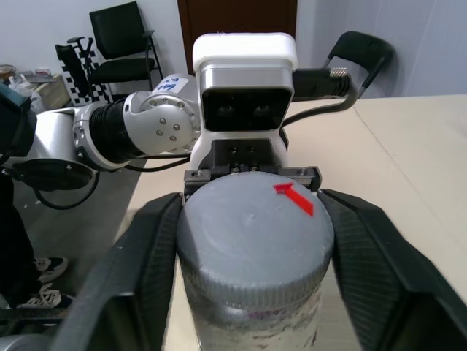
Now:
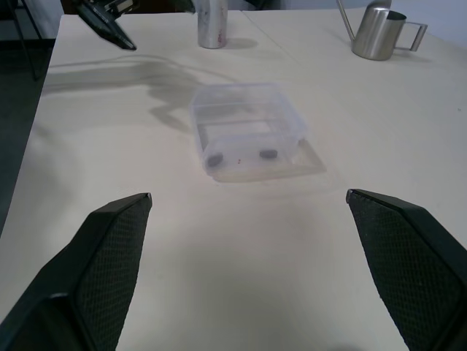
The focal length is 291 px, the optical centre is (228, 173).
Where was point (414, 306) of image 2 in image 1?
on the gripper
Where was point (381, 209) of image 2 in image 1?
on the gripper
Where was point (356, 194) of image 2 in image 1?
on the gripper
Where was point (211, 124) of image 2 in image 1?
hidden
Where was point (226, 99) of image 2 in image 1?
hidden
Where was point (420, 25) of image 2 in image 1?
out of view
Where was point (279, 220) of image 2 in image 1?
out of view
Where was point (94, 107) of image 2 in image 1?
hidden
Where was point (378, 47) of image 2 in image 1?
out of view
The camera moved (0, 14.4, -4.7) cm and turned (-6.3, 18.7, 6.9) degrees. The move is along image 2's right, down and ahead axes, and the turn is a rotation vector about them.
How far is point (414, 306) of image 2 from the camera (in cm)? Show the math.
Same point in image 1: it moves with the camera, so can't triangulate
Depth by eye ≈ 6.7 cm
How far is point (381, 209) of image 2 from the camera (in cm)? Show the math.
Same point in image 1: it moves with the camera, so can't triangulate
Depth by eye ≈ 8.2 cm
